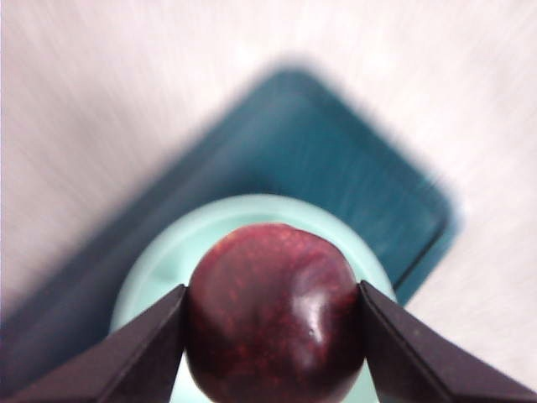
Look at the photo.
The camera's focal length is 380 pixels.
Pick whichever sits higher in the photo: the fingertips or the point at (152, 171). the point at (152, 171)
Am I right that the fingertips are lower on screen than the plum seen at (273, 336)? no
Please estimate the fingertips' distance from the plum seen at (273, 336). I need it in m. 0.032
